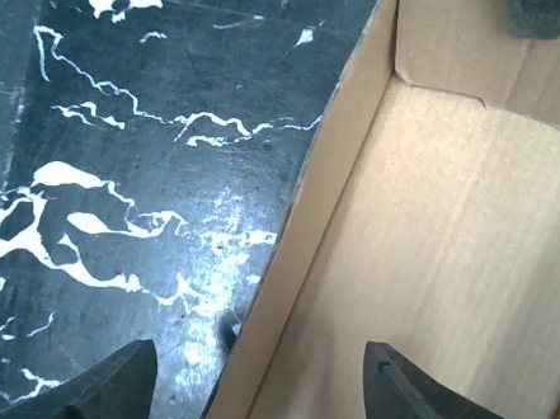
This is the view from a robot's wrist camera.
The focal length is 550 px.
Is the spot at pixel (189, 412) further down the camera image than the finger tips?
Yes
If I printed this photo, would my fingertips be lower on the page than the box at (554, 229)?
Yes
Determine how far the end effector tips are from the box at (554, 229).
Around 101 mm
